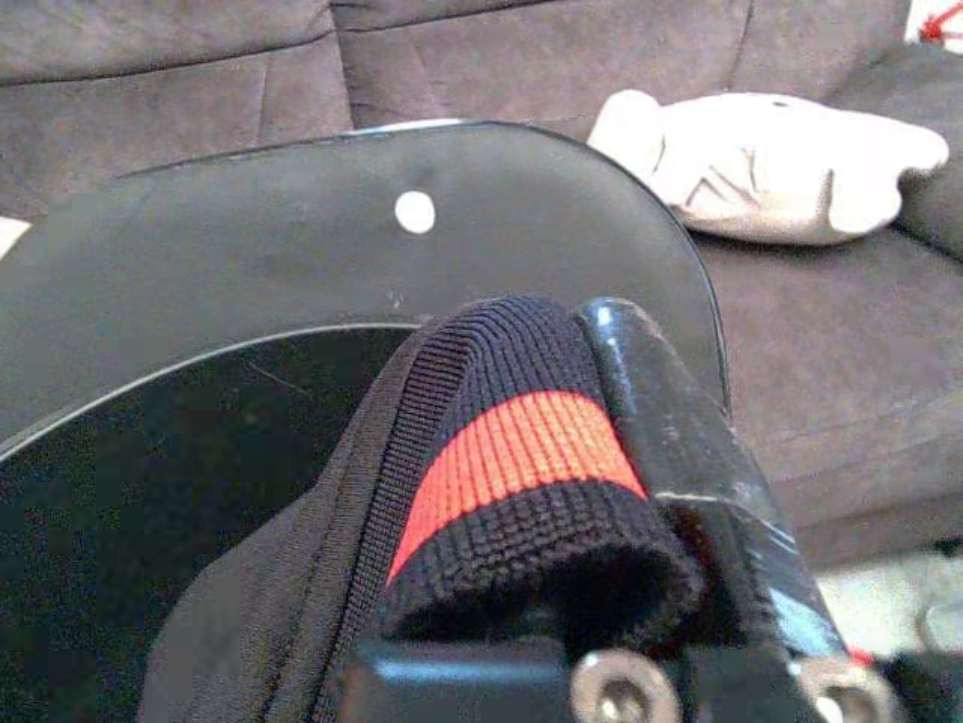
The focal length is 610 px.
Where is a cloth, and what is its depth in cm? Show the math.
Location: (750, 166)
Endpoints: (589, 138), (897, 190)
Size in pixels = √((897 − 589)² + (190 − 138)²) = 312 px
True size ≈ 35.7 cm
Distance = focal length × true size ÷ size in pixels = 610 × 35.7 ÷ 312 = 69.8 cm
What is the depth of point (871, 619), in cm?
84.1
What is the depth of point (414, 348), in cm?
9.0
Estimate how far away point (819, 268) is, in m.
0.71
